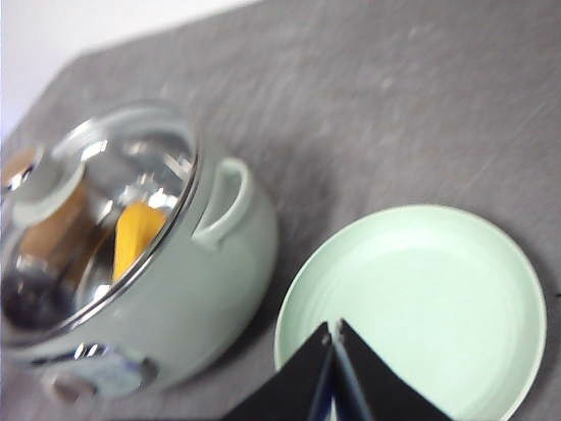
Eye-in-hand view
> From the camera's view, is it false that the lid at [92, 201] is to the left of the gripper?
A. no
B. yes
A
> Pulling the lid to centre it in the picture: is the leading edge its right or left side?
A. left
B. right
B
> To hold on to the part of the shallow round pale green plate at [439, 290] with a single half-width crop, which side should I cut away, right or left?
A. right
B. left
B
